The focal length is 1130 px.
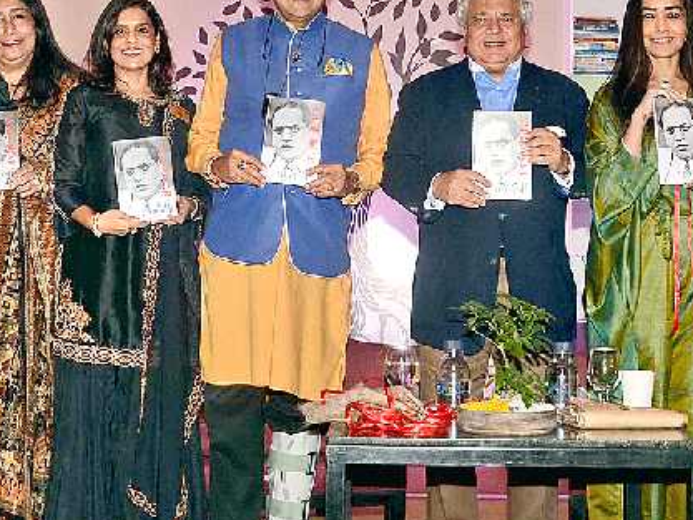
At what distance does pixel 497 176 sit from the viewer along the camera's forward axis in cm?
345

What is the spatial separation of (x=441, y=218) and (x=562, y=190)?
1.34 ft

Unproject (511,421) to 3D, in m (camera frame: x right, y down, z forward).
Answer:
(0.39, 0.38, 2.68)

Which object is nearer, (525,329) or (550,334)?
(525,329)

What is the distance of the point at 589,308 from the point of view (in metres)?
3.59

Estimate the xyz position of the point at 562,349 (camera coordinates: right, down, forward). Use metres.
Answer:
(0.57, 0.24, 2.99)

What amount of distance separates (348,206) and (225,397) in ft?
2.44

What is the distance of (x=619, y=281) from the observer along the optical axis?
3524 millimetres

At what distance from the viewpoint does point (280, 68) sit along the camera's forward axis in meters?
3.71

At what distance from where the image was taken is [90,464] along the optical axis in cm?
357

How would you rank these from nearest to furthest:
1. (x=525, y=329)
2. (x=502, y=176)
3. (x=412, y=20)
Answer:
1. (x=525, y=329)
2. (x=502, y=176)
3. (x=412, y=20)

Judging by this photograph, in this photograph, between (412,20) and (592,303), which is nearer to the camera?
(592,303)

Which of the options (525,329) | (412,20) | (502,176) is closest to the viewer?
(525,329)

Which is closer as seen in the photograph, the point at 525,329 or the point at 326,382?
the point at 525,329

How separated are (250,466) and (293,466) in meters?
0.15

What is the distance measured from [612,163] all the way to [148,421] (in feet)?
5.49

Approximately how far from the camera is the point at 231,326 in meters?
3.58

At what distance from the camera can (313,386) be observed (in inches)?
143

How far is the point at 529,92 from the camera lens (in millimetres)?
3752

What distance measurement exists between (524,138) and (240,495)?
145 cm

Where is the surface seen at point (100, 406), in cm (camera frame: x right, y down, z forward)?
(-78, 46, 357)

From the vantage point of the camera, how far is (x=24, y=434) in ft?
12.2

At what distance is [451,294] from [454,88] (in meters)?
0.71
